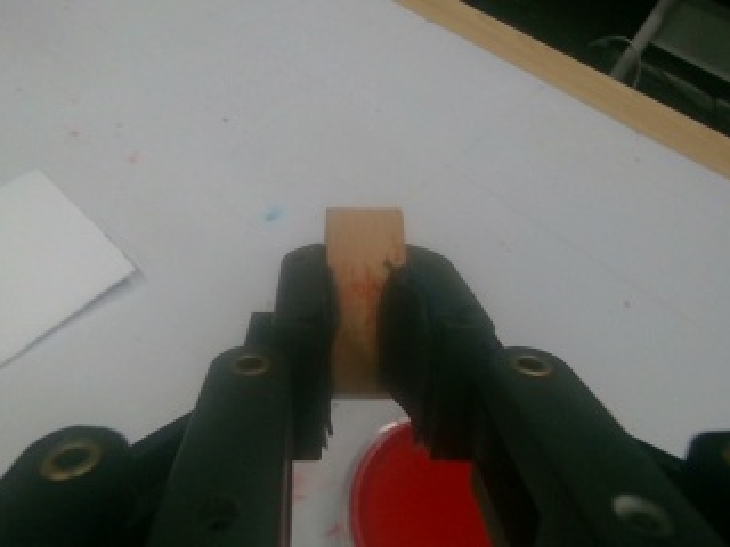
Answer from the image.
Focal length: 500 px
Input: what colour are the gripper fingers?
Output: black
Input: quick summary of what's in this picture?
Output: A robot gripper is holding a small wooden block above a white table, with a round red dish below it and a piece of white paper off to the left.
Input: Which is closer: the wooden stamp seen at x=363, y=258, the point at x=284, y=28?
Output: The wooden stamp seen at x=363, y=258.
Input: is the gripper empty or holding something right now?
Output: holding something
